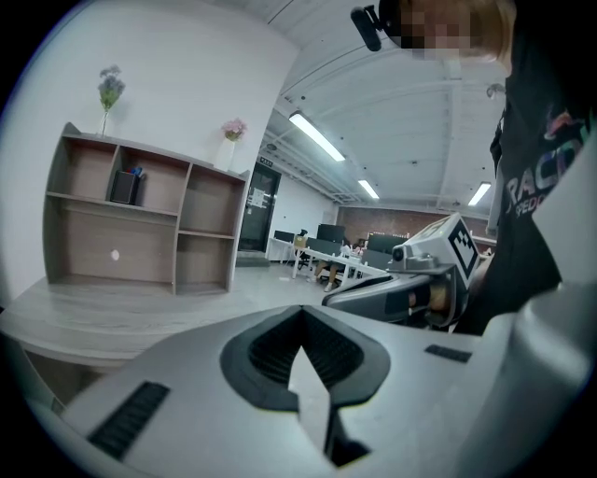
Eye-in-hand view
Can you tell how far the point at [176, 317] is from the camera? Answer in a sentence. From the viewpoint of this photo, the point at [176, 317] is 26 centimeters away.
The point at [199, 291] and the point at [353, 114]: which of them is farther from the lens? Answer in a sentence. Between the point at [353, 114] and the point at [199, 291], the one that lies farther from the camera is the point at [353, 114].
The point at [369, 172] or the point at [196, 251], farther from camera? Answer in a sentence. Given the point at [369, 172] and the point at [196, 251], the farther one from the lens is the point at [369, 172].
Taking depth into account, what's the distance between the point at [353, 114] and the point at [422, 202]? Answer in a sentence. A straight line from the point at [353, 114] to the point at [422, 202] would be 304 centimeters long.
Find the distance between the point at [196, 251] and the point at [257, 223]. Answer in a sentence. The segment joining the point at [196, 251] and the point at [257, 223] has a length of 246 centimeters.
